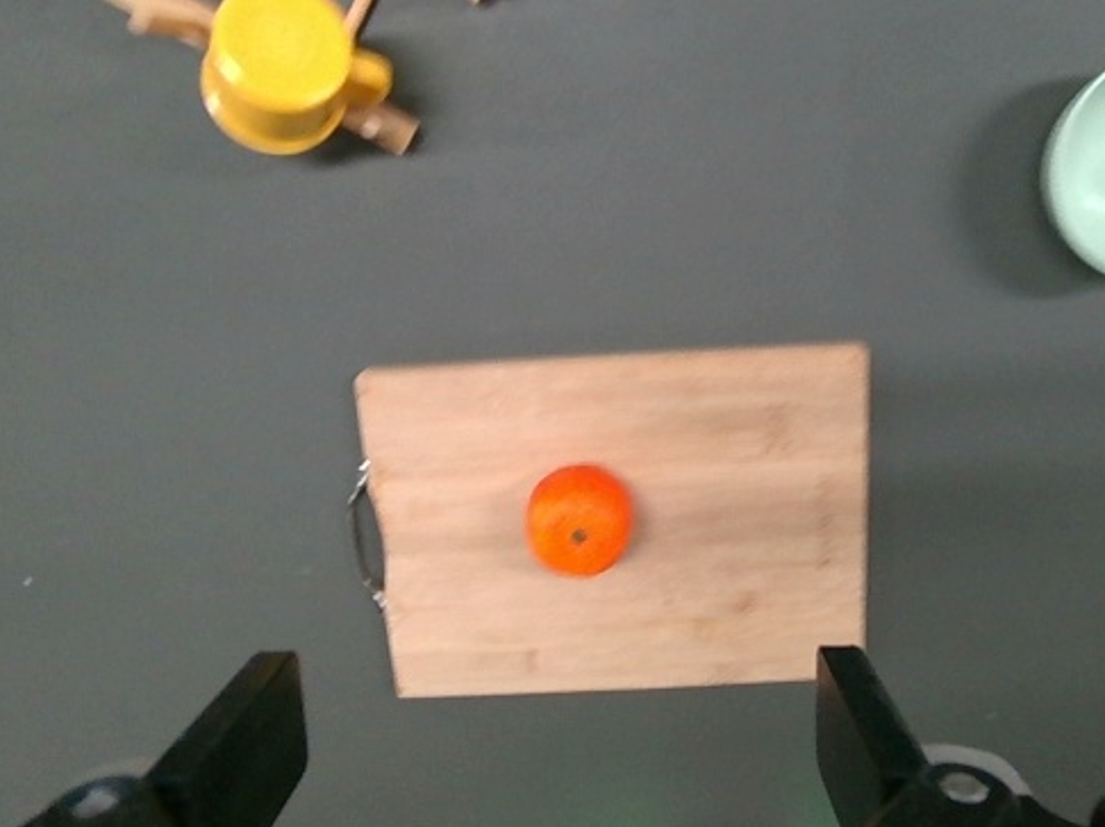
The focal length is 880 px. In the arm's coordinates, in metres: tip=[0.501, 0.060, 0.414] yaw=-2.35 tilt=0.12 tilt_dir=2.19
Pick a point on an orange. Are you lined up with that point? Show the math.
Orange: at (578, 510)
Where the gripper would land: (615, 335)
Gap right in the image ≈ -0.023 m
Gap up in the image ≈ -0.097 m
Image right, in the arm's axes = (cos(yaw), sin(yaw)) = (cos(-2.35), sin(-2.35)) = (-0.703, -0.711)
Image up, in the arm's axes = (-sin(yaw), cos(yaw)) = (0.711, -0.703)
Move = gap right · image right + gap up · image up = -0.023 · (-0.703, -0.711) + (-0.097) · (0.711, -0.703) = (-0.053, 0.085) m
Target = tip + move = (0.501, 0.060) + (-0.053, 0.085) = (0.448, 0.145) m
Length of the move = √((-0.053)² + 0.085²) = 0.100 m
Lined up (within 0.02 m)? 0.100 ≥ 0.02, so no
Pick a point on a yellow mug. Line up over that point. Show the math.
Yellow mug: at (285, 69)
Where the gripper would land: (615, 335)
Gap right in the image ≈ -0.158 m
Gap up in the image ≈ 0.156 m
Image right, in the arm's axes = (cos(yaw), sin(yaw)) = (cos(-2.35), sin(-2.35)) = (-0.703, -0.711)
Image up, in the arm's axes = (-sin(yaw), cos(yaw)) = (0.711, -0.703)
Move = gap right · image right + gap up · image up = -0.158 · (-0.703, -0.711) + 0.156 · (0.711, -0.703) = (0.222, 0.003) m
Target = tip + move = (0.501, 0.060) + (0.222, 0.003) = (0.723, 0.063) m
Length of the move = √(0.222² + 0.003²) = 0.222 m
Lined up to begin with (within 0.02 m)? 0.222 ≥ 0.02, so no
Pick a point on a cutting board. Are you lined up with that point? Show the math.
Cutting board: at (740, 444)
Where the gripper would land: (615, 335)
Gap right in the image ≈ 0.080 m
Gap up in the image ≈ -0.073 m
Image right, in the arm's axes = (cos(yaw), sin(yaw)) = (cos(-2.35), sin(-2.35)) = (-0.703, -0.711)
Image up, in the arm's axes = (-sin(yaw), cos(yaw)) = (0.711, -0.703)
Move = gap right · image right + gap up · image up = 0.080 · (-0.703, -0.711) + (-0.073) · (0.711, -0.703) = (-0.108, -0.006) m
Target = tip + move = (0.501, 0.060) + (-0.108, -0.006) = (0.393, 0.054) m
Length of the move = √((-0.108)² + (-0.006)²) = 0.108 m
Lined up (within 0.02 m)? 0.108 ≥ 0.02, so no
